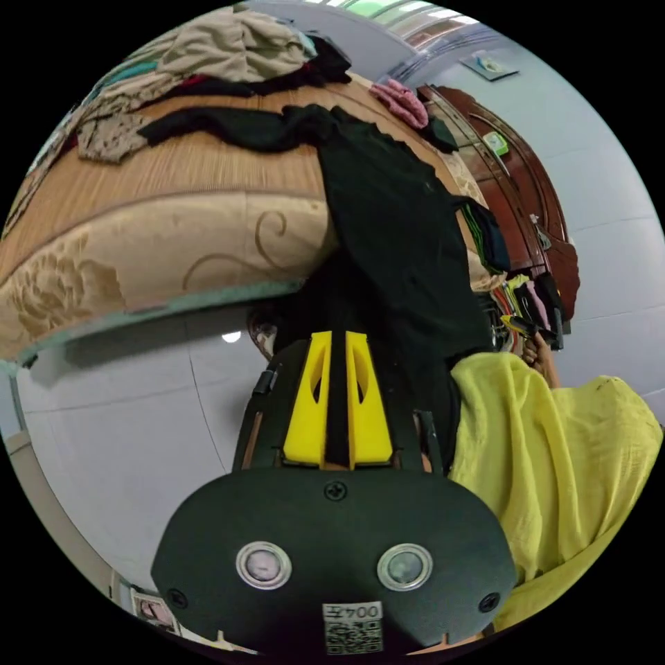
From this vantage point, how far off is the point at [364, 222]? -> ~36.2 centimeters
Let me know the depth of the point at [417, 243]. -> ~46.6 centimeters
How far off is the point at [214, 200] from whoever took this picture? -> ~21.2 centimeters
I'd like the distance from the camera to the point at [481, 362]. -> ~31.8 centimeters
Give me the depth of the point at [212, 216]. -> ~21.9 centimeters
